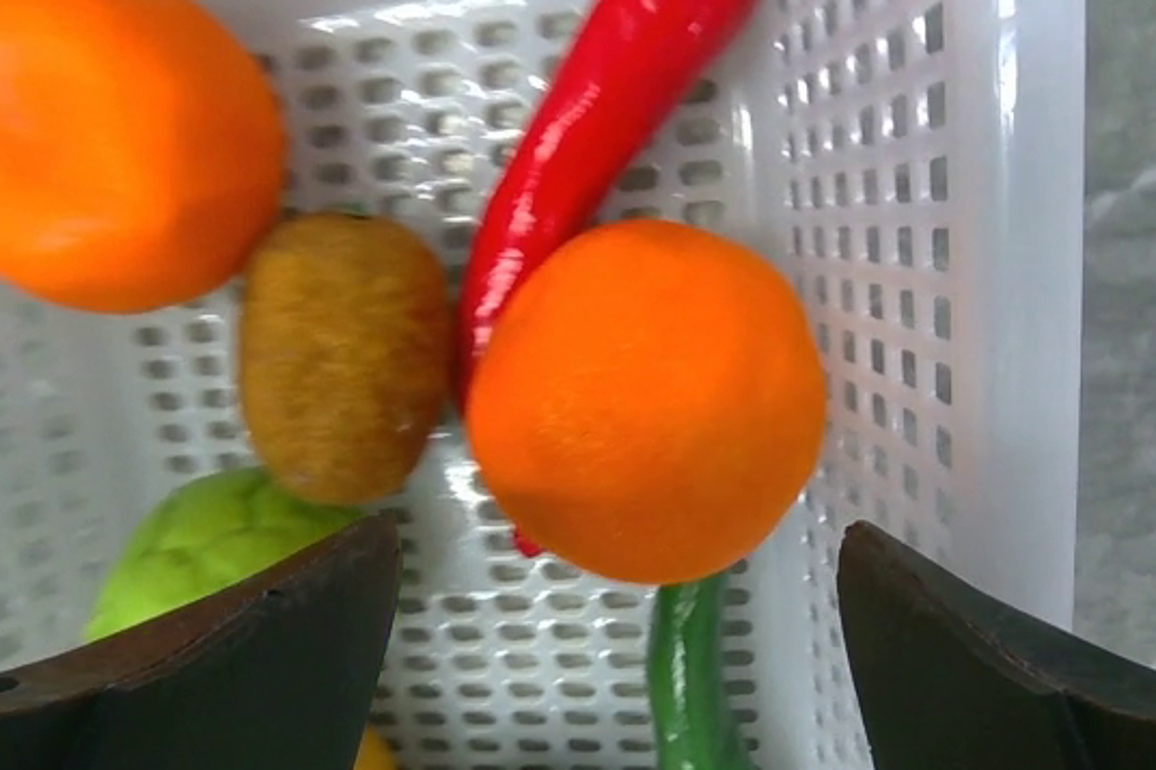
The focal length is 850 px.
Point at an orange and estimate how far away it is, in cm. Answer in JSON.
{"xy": [648, 413], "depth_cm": 15.4}
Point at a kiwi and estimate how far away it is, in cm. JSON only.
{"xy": [346, 331], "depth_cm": 18.4}
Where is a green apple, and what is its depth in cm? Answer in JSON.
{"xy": [229, 525], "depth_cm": 19.7}
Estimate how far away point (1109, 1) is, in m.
0.193
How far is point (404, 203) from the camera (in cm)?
22.0
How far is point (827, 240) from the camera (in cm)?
17.4
